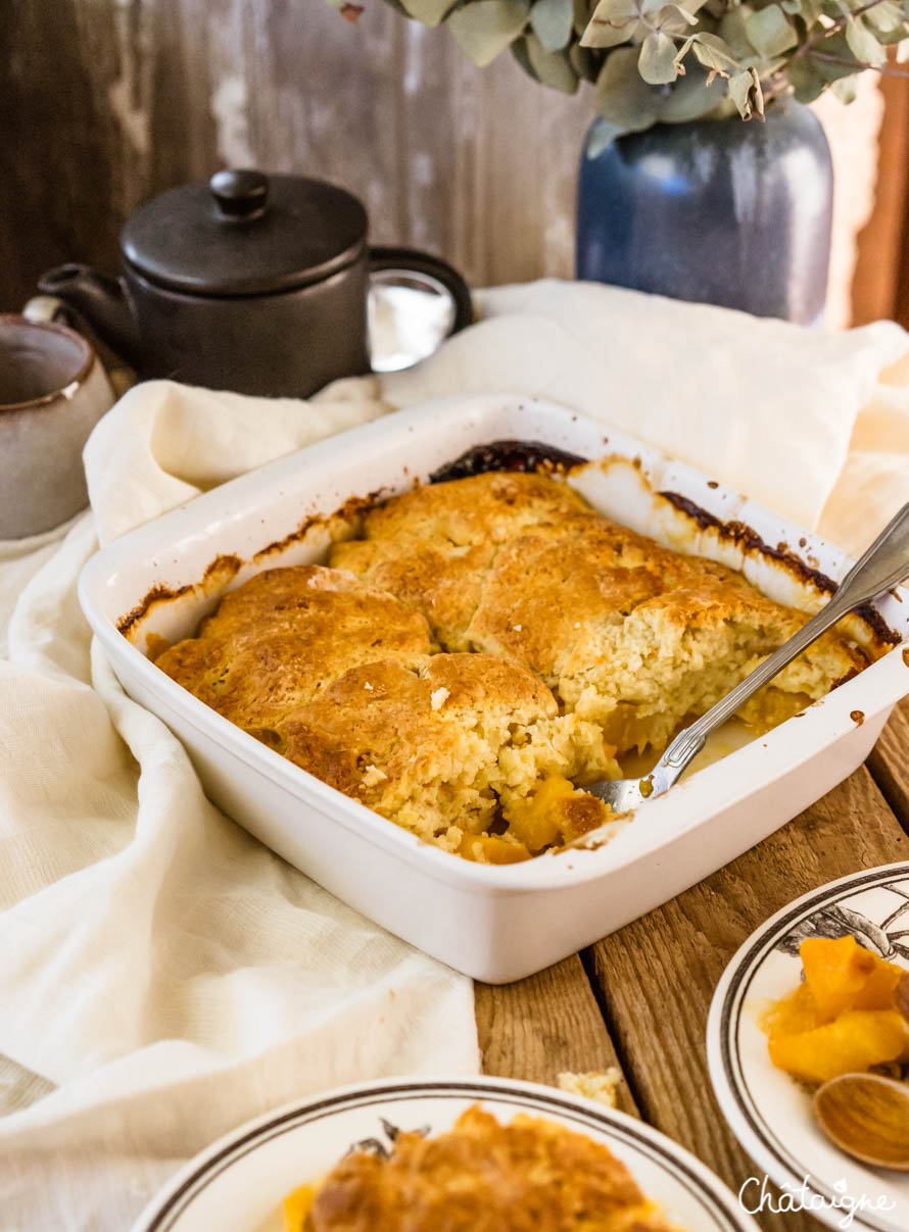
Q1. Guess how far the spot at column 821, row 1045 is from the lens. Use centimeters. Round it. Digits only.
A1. 62

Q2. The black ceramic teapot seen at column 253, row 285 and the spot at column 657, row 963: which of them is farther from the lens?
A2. black ceramic teapot seen at column 253, row 285

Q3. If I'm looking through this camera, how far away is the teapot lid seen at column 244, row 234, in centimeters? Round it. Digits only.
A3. 88

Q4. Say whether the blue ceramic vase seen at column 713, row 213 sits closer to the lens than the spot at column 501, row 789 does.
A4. no

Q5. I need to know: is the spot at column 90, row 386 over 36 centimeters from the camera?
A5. yes

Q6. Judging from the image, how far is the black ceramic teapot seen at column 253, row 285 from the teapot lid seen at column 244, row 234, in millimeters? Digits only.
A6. 34

